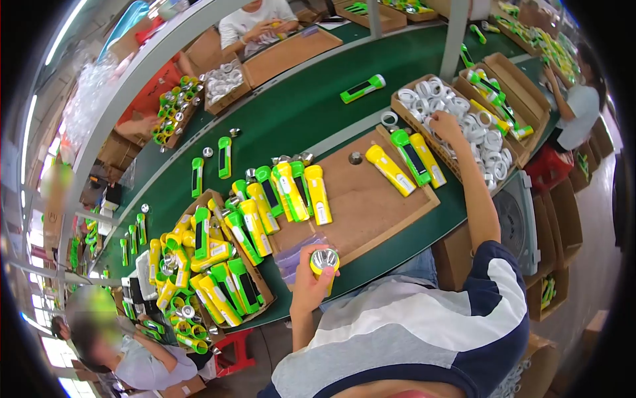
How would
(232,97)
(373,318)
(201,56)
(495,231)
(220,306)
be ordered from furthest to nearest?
(201,56)
(232,97)
(220,306)
(495,231)
(373,318)

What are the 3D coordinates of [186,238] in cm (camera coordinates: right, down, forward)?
(-39.8, 11.7, 51.7)

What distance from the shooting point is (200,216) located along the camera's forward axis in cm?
53.4

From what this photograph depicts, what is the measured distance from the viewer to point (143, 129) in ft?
2.269

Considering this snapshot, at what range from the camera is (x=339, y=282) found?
0.569 m

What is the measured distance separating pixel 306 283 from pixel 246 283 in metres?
0.246

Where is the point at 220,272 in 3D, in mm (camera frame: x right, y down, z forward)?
(-264, 197, 484)

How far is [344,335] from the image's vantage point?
25.4 cm

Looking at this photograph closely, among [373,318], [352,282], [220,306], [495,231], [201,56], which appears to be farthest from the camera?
[201,56]

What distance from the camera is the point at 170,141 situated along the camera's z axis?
0.813 meters

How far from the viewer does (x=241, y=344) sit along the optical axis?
104.8 centimetres

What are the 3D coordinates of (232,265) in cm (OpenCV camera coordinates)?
(-23.3, 18.0, 50.3)

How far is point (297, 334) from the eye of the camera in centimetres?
35.7

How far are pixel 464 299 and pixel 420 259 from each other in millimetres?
422

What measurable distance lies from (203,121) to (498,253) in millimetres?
1205

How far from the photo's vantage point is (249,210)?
0.552 m

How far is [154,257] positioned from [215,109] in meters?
0.666

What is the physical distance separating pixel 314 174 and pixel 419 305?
16.48 inches

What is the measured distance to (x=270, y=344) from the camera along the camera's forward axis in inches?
37.82

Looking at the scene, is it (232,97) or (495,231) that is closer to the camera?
(495,231)

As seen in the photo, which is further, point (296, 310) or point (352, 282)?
point (352, 282)

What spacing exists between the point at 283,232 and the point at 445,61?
789mm

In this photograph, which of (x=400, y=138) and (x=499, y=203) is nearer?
(x=400, y=138)
